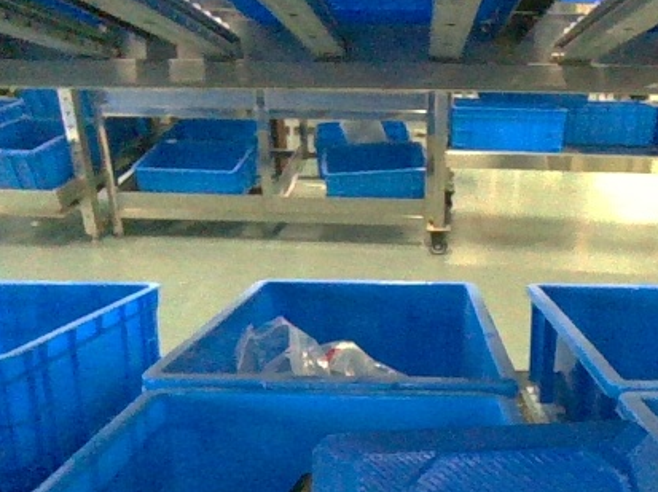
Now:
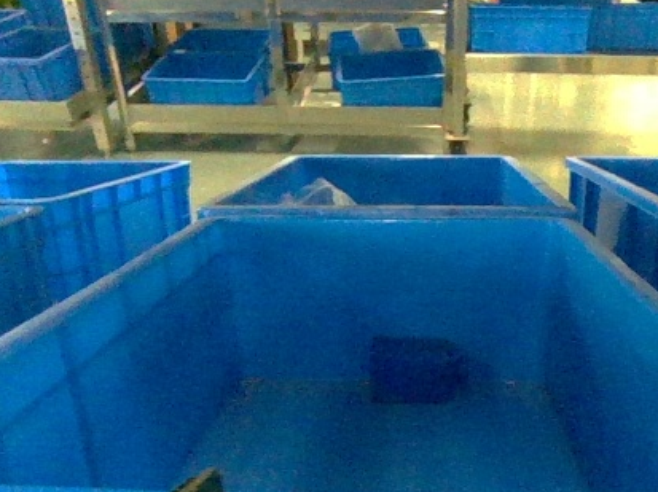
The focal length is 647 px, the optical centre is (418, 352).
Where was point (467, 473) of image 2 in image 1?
out of view
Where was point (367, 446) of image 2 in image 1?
out of view
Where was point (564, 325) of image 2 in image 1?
out of view
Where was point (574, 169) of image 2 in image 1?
[534, 300]
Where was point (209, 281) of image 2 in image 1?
[146, 461]
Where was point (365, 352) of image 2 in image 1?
out of view
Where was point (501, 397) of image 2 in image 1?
out of view
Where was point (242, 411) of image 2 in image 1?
out of view
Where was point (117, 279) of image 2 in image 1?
out of view
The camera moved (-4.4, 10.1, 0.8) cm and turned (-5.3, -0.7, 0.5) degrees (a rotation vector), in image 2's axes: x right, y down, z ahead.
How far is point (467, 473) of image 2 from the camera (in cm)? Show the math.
In image 1: out of view, so can't triangulate
Estimated depth ≈ 47.8 cm
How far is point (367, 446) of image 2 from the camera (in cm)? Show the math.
In image 1: out of view, so can't triangulate
Estimated depth ≈ 51.2 cm
